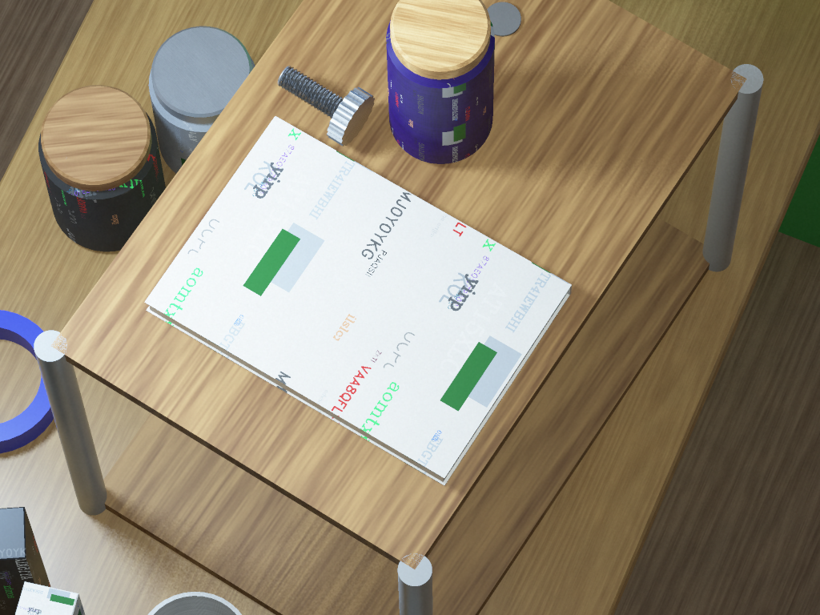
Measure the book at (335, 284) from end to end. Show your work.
Real size ≈ 22.8 cm
Edges: (209, 210), (509, 386)
Apparent size = √((509 - 209)² + (386 - 210)²) = 348 px
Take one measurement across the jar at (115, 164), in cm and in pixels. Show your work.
Real size ≈ 8.3 cm
Edges: (44, 179), (159, 156)
Apparent size = √((159 - 44)² + (179 - 156)²) = 117 px
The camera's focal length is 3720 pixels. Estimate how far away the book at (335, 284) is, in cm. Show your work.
Distance from the camera = focal length · real size / apparent size = 3720 · 22.8 / 348 = 243.7 cm
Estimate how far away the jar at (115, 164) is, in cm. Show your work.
Distance from the camera = focal length · real size / apparent size = 3720 · 8.3 / 117 = 263.9 cm
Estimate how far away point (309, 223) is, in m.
2.405
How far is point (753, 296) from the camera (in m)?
3.379
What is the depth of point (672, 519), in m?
3.301
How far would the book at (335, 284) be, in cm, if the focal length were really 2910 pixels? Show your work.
Distance from the camera = focal length · real size / apparent size = 2910 · 22.8 / 348 = 190.7 cm
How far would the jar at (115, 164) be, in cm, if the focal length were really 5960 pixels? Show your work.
Distance from the camera = focal length · real size / apparent size = 5960 · 8.3 / 117 = 422.8 cm
